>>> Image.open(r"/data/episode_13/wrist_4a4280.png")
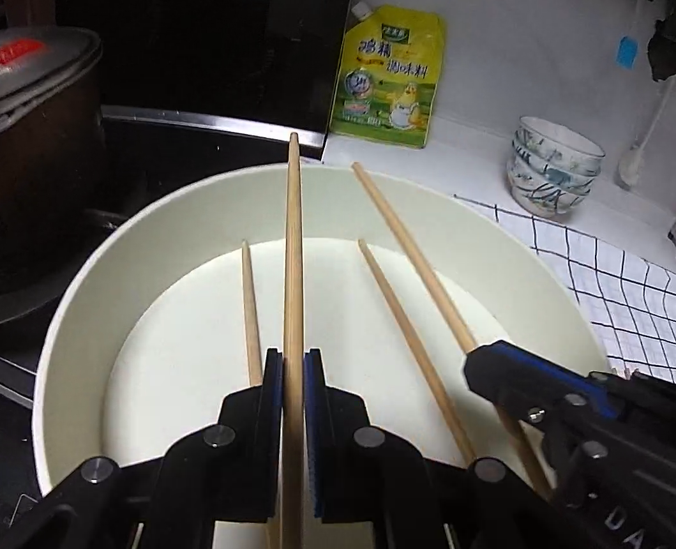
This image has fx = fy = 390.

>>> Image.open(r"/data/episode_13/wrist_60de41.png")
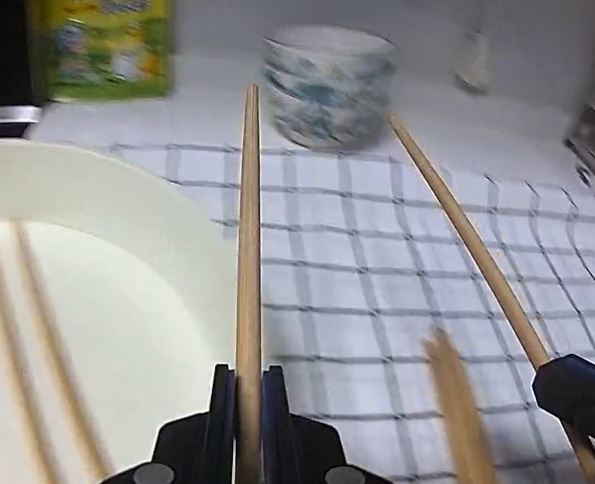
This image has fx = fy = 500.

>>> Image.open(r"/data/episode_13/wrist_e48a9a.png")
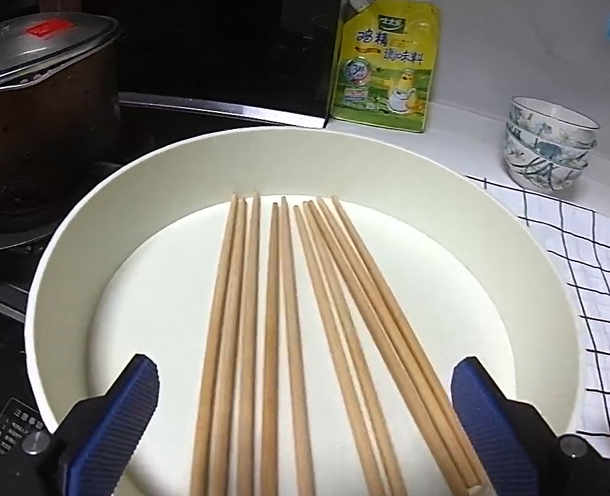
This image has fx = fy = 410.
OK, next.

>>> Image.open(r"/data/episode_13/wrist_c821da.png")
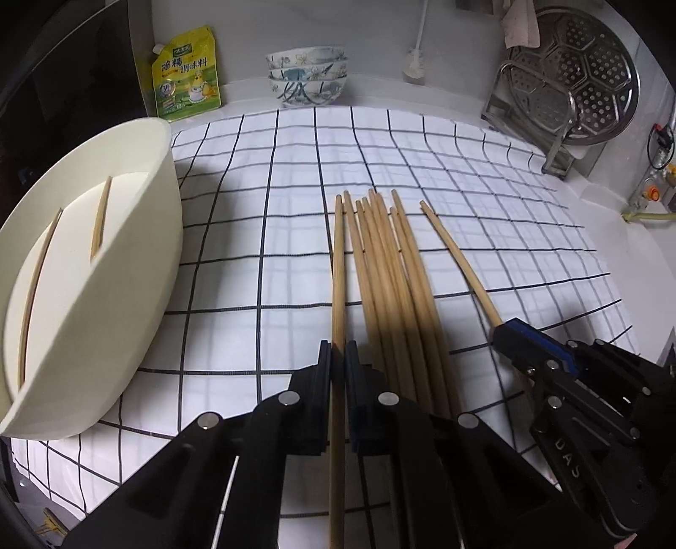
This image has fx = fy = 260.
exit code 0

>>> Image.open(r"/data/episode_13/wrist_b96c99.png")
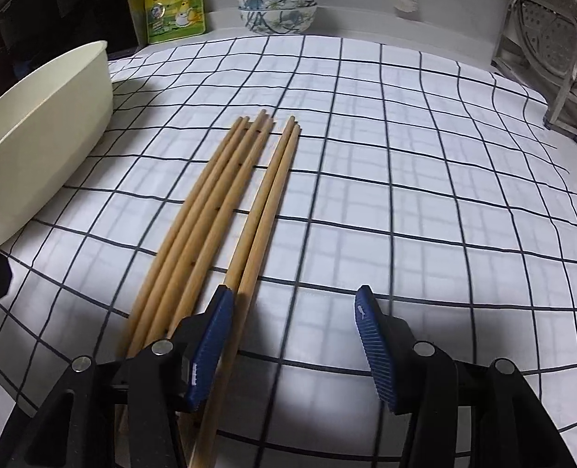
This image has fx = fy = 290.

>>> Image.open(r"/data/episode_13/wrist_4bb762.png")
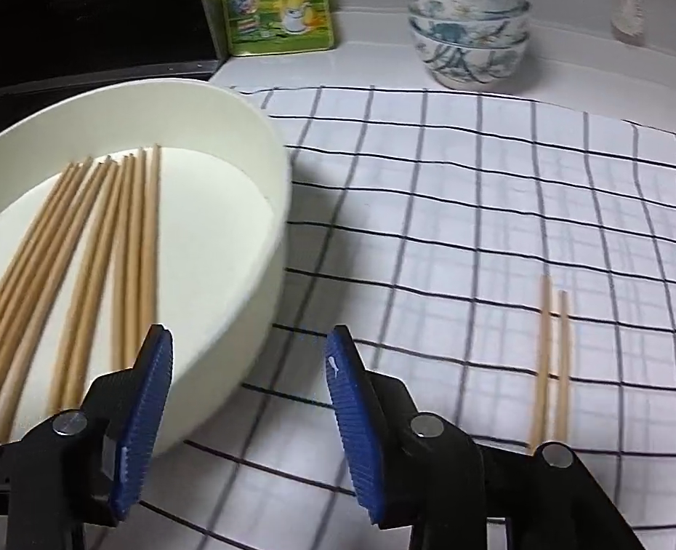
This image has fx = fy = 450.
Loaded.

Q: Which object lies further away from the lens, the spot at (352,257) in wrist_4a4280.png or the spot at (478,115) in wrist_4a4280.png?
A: spot at (478,115) in wrist_4a4280.png
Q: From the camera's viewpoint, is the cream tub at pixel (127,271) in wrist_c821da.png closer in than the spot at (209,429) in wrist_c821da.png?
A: no
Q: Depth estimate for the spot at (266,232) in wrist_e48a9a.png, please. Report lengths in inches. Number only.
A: 11.7
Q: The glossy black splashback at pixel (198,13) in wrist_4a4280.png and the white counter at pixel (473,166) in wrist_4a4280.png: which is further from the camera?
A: white counter
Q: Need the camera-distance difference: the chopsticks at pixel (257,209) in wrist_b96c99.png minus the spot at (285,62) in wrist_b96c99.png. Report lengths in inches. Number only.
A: -5.0
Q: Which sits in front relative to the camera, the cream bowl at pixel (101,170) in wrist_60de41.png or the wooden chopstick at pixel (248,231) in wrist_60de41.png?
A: wooden chopstick
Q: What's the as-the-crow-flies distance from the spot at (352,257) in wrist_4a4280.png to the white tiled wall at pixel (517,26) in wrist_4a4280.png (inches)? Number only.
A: 15.2
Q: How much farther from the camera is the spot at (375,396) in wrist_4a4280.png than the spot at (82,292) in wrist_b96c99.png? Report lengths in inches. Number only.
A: 3.1
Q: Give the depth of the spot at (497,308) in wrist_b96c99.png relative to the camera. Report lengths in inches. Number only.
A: 4.8
